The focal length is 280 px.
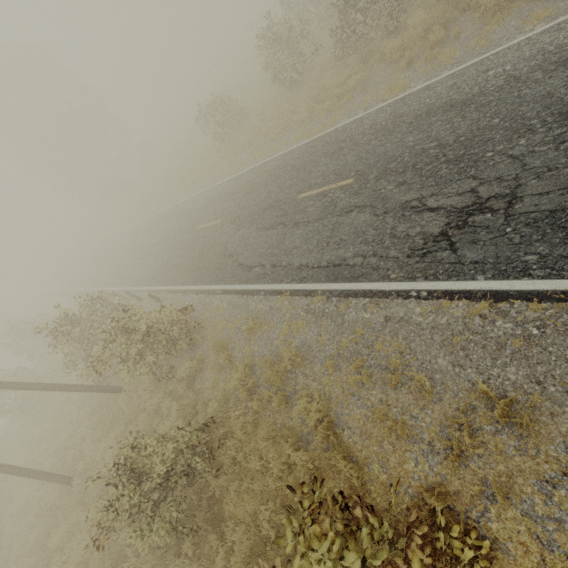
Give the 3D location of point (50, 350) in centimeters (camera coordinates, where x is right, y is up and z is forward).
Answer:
(-1774, -502, 2155)

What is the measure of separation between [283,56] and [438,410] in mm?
18560

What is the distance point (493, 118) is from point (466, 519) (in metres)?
7.84

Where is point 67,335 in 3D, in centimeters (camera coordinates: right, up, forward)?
(-772, -182, 1010)

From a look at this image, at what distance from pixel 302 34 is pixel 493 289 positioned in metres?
19.1

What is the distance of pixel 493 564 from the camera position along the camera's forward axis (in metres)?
3.61

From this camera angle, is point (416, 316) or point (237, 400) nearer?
point (416, 316)

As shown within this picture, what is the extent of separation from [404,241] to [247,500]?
22.2 feet

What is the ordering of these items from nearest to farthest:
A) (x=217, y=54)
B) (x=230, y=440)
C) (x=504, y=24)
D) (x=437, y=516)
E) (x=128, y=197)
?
(x=437, y=516)
(x=230, y=440)
(x=504, y=24)
(x=128, y=197)
(x=217, y=54)

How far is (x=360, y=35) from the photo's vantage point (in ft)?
44.2

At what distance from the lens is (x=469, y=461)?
4137mm

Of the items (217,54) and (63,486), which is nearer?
(63,486)

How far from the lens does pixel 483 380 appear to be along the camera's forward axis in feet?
14.8

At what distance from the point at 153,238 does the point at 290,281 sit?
51.1 ft

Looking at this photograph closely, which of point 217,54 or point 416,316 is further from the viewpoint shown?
point 217,54

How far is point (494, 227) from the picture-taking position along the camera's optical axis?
17.5ft

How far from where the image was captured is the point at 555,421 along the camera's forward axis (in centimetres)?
379

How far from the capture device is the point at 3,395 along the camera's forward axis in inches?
661

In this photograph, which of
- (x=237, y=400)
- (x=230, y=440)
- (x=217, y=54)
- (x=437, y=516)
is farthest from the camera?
(x=217, y=54)

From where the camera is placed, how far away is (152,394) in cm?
1020

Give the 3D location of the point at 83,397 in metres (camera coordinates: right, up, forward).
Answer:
(-9.56, -5.41, 13.57)

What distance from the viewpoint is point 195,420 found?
27.3 ft
